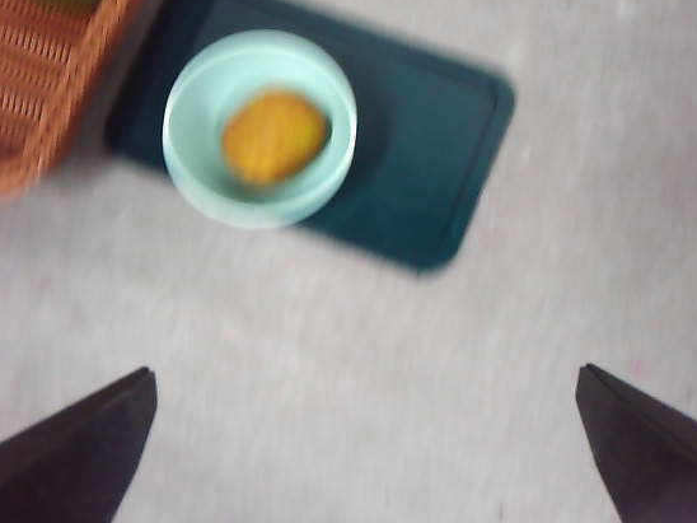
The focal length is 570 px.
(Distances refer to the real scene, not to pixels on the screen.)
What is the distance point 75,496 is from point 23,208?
37.7 centimetres

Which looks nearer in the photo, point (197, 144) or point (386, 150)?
point (197, 144)

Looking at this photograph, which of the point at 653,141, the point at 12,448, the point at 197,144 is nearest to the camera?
the point at 12,448

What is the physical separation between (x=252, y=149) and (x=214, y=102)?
47 millimetres

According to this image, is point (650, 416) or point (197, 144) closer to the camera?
point (650, 416)

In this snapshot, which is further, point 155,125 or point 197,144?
point 155,125

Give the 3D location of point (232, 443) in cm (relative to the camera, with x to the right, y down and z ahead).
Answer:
(-7.8, 12.2, 39.0)

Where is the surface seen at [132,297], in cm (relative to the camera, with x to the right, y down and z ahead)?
(-15.0, 2.5, 40.6)

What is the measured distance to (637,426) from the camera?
0.098 meters

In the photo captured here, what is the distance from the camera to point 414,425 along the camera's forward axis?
387 mm

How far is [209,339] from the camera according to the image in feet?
1.313

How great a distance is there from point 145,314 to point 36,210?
0.362 feet

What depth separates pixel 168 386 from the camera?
15.62 inches

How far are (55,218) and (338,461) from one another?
26.1 centimetres

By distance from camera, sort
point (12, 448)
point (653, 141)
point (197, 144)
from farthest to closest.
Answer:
1. point (653, 141)
2. point (197, 144)
3. point (12, 448)

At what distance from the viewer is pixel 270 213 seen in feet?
1.161

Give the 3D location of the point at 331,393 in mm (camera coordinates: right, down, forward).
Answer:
(-12, 90, 392)

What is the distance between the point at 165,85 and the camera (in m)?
0.422

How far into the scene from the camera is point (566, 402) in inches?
15.13

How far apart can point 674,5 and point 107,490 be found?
0.482m

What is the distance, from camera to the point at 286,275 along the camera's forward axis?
1.326 feet

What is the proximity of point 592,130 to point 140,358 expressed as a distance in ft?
1.167

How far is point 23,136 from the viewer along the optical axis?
0.413 m
